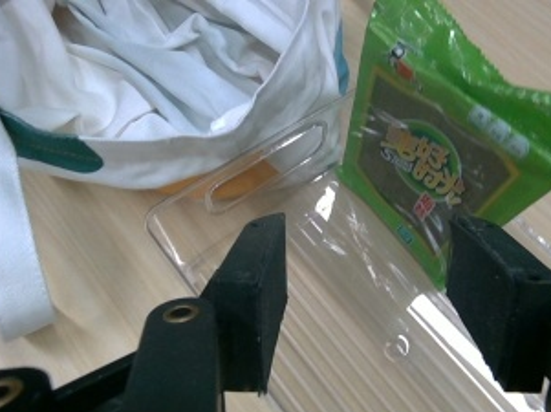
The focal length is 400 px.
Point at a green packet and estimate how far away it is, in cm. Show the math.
Position in the image: (465, 141)
Endpoints: (368, 29), (525, 205)
Size in the image = sqrt((525 - 368)^2 + (205 - 29)^2) = 236 px
Real size: about 10.6 cm
Depth = focal length * real size / size in the image = 400 * 10.6 / 236 = 18.0 cm
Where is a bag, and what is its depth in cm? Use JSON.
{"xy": [118, 94], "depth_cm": 30.5}
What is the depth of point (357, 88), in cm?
21.6
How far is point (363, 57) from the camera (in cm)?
19.5
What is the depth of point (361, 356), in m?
0.25
